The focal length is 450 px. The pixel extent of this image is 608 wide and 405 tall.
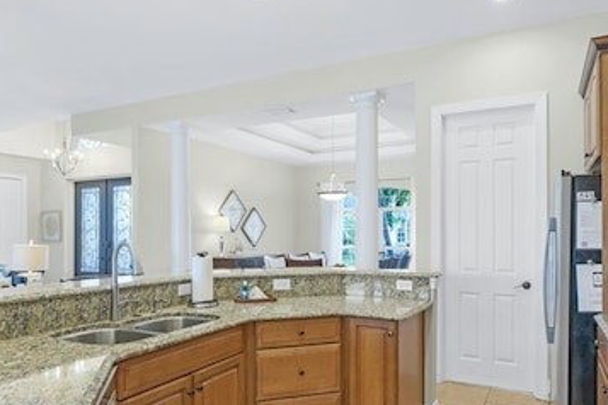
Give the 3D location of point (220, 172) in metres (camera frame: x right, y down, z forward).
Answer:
(-1.47, -0.51, 8.21)

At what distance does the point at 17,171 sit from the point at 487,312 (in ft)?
27.8

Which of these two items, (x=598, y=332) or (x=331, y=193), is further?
(x=331, y=193)

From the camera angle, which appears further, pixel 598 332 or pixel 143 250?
pixel 143 250

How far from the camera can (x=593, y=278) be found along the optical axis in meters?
2.47

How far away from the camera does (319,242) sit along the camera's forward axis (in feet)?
32.0

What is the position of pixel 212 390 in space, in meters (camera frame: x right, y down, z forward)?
(-0.44, 0.92, 2.16)

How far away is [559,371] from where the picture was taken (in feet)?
8.29

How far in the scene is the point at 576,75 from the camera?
3.29 m

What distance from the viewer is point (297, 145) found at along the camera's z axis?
28.8 ft

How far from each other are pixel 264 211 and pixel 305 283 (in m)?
6.01

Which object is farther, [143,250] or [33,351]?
[143,250]

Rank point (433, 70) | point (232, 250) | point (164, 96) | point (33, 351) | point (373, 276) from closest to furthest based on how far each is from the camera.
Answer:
point (33, 351)
point (373, 276)
point (433, 70)
point (164, 96)
point (232, 250)

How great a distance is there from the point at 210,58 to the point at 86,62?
1336mm

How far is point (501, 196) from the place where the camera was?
3623 mm

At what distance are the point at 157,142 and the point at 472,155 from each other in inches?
168

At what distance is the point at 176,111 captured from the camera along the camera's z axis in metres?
5.26

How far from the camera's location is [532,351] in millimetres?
3398

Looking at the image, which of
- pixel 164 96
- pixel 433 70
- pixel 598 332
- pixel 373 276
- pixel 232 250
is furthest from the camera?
pixel 232 250

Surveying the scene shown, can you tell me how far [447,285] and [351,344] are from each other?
156cm

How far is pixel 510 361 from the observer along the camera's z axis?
350cm

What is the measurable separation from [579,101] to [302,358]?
8.90 ft

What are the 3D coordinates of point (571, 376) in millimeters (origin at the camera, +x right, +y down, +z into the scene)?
(1547, 1011, 2472)
